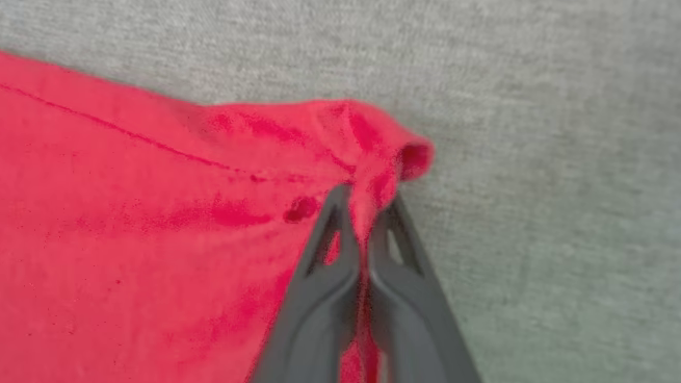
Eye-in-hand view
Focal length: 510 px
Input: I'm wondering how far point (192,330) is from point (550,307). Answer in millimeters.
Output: 84 millimetres
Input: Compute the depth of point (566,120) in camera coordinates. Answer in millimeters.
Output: 115 millimetres
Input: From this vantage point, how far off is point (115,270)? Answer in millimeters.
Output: 131 millimetres
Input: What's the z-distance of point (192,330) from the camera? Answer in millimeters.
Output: 125 millimetres
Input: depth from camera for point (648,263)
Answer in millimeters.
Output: 110 millimetres
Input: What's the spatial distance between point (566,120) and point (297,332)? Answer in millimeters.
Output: 81 millimetres
